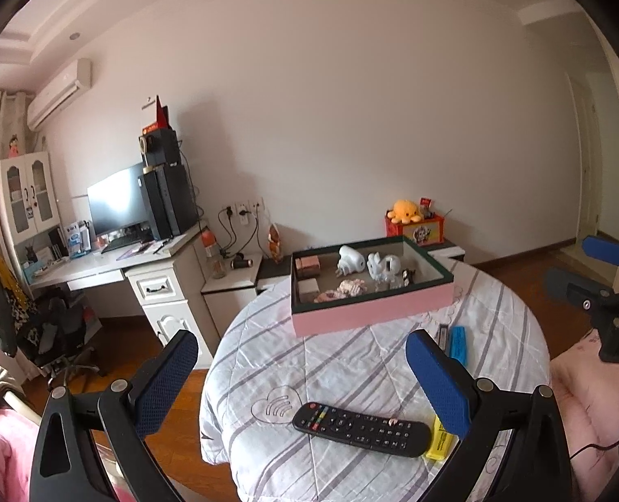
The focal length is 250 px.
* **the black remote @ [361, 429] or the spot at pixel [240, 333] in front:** black remote @ [361, 429]
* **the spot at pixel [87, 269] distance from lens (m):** 0.957
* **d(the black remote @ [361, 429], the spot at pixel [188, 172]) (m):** 1.525
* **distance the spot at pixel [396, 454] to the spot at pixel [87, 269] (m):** 1.503
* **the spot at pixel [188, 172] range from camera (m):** 1.339
